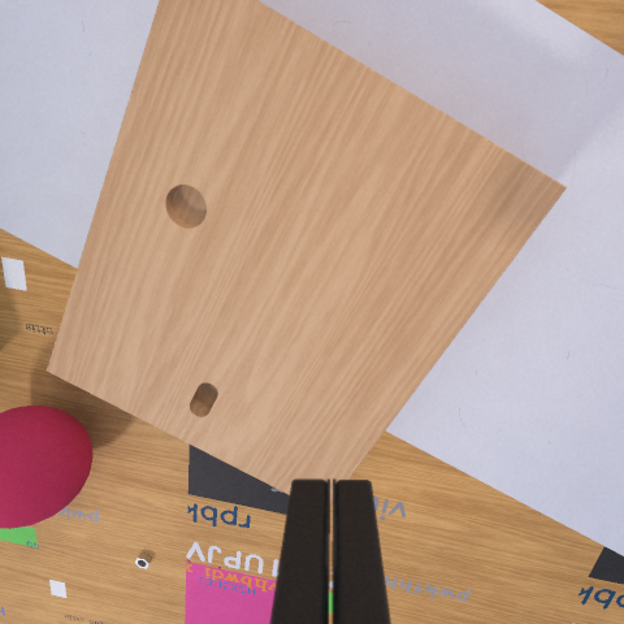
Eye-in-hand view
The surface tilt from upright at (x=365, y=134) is 90°.
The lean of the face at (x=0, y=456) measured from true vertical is 40°.
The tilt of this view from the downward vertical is 23°.
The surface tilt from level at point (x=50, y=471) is 64°.
